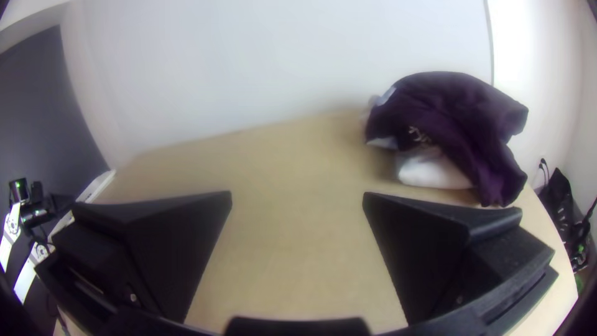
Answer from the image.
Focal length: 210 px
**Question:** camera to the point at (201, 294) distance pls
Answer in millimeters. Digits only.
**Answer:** 196

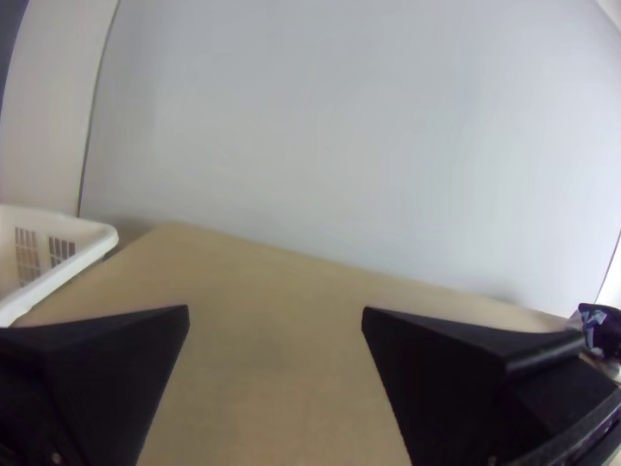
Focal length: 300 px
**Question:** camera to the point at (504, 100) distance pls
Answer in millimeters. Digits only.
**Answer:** 592

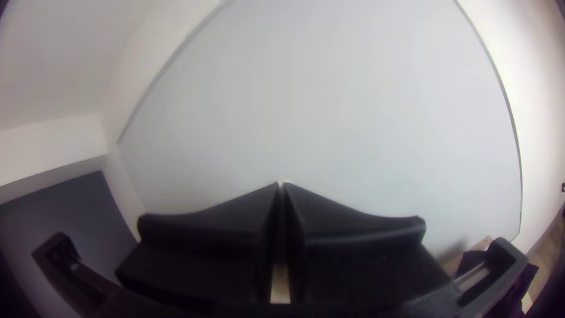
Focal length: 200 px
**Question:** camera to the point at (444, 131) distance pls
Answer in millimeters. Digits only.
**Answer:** 479

